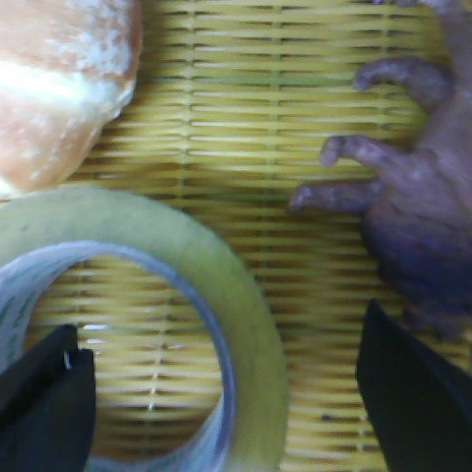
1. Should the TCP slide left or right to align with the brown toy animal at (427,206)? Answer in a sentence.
The brown toy animal at (427,206) lies to the gripper's right.
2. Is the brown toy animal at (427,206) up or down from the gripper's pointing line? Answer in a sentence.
In gripper coordinates, pointing straight at the brown toy animal at (427,206) requires the gripper to move up.
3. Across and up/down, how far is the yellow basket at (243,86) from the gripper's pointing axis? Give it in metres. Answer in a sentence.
In the gripper's frame, pointing the fingers straight at the yellow basket at (243,86) calls for a shift of 0.008 m right and 0.056 m up.
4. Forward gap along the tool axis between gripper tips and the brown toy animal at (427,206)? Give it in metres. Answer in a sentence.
Measured along the approach axis, the fingertips are short of the brown toy animal at (427,206) by 0.043 m.
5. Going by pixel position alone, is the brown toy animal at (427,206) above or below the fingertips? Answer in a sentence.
The brown toy animal at (427,206) appears above the fingertips in the frame.
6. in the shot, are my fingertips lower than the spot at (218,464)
No.
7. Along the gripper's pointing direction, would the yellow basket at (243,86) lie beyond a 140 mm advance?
No.
